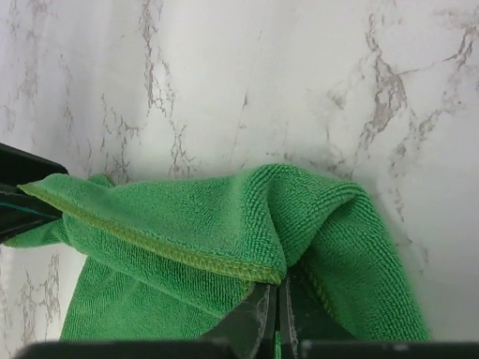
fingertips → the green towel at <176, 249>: 4.2 centimetres.
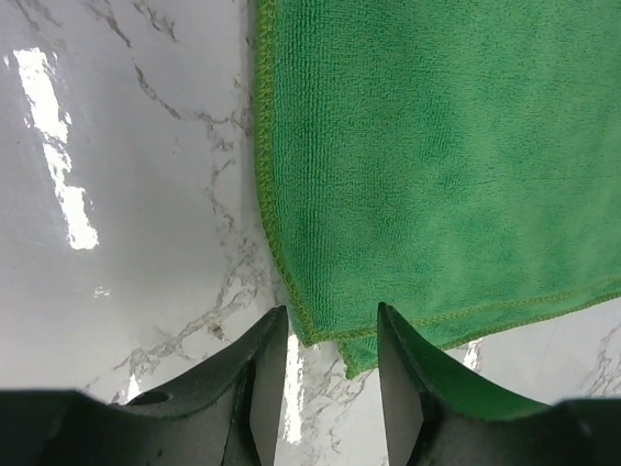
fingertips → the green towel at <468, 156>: 8.1 centimetres.
